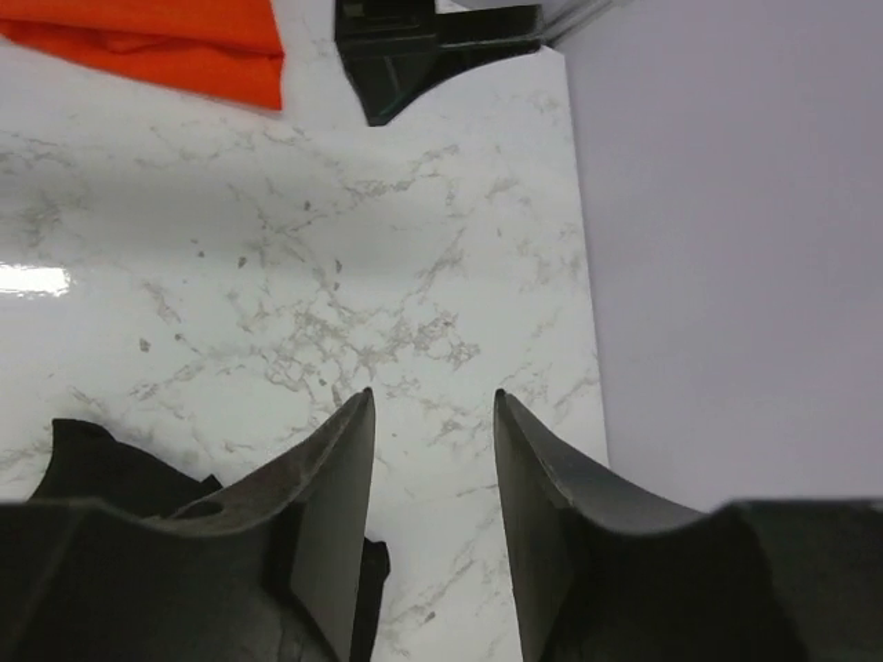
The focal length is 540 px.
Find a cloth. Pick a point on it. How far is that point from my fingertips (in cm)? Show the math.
Where the fingertips would meet: pixel (431, 407), depth: about 14.9 cm
Cloth: pixel (207, 47), depth: about 44.3 cm
Forward = object depth - fingertip depth = 44.3 - 14.9 = 29.4 cm
Right of the fingertips: about -19.0 cm
Down from the fingertips: about -25.7 cm
Distance = sqrt(forward^2 + right^2 + down^2) = sqrt(29.4^2 + (-19.0)^2 + (-25.7)^2) = 43.4 cm
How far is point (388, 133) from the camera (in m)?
0.57
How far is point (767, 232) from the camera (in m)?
0.58
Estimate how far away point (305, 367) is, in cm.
48.3
